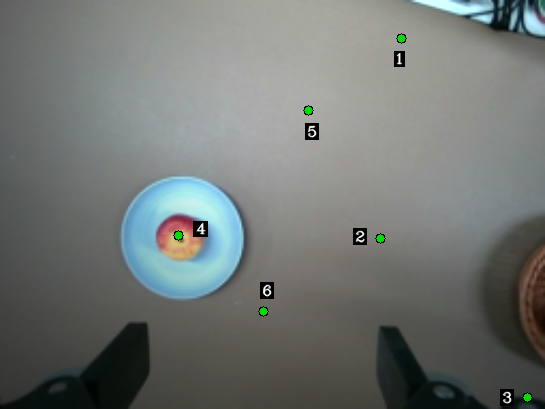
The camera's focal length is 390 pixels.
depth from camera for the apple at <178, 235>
roughly 58.5 cm
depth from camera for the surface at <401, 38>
roughly 62.6 cm
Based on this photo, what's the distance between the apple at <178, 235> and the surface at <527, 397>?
roughly 62.9 cm
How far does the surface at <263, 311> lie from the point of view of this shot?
roughly 65.5 cm
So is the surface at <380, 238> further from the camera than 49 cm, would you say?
yes
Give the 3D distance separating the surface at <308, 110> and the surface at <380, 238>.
roughly 24.1 cm
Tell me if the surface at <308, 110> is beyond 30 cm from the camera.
yes
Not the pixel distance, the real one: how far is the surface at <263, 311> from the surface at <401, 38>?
roughly 50.7 cm
